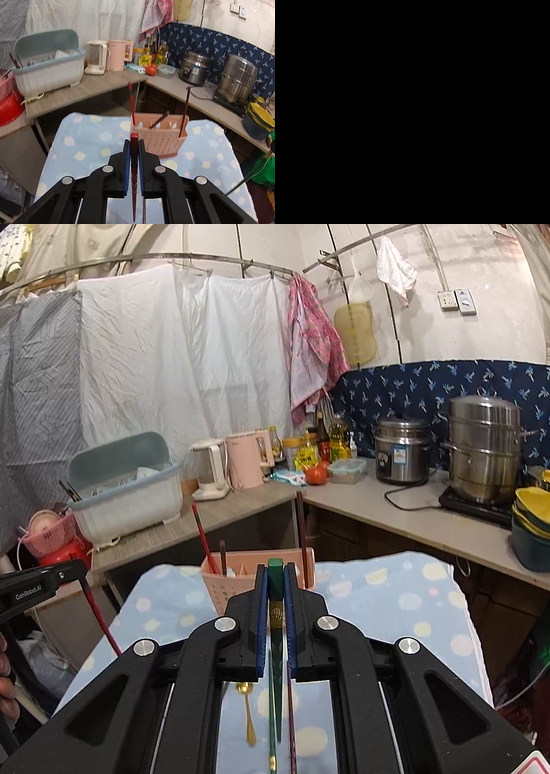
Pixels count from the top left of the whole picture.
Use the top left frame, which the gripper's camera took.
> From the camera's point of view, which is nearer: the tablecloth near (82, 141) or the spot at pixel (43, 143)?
The tablecloth near (82, 141)
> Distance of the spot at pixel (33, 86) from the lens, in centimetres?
Approx. 48 cm
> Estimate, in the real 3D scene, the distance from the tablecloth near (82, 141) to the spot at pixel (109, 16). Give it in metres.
Approx. 0.98 m
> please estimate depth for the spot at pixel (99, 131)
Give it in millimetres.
Approx. 504 mm
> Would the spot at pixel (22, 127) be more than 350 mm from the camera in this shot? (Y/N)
Y
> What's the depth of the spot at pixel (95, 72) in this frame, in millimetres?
Approx. 855 mm
